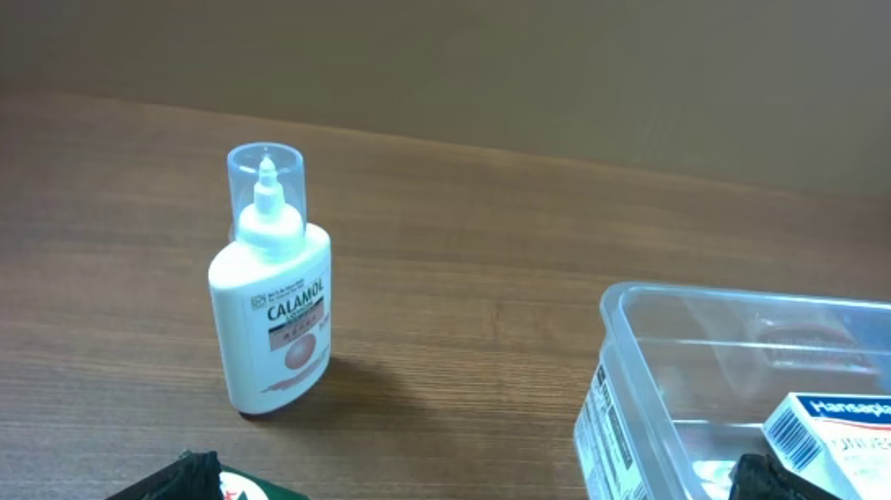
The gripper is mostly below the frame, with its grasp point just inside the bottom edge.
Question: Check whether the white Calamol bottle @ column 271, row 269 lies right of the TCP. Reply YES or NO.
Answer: NO

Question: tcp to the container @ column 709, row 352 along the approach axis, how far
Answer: 17.6 cm

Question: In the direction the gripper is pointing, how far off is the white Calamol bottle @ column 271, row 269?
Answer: 14.0 cm

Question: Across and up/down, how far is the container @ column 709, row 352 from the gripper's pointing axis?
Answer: Right: 12.7 cm; down: 8.4 cm

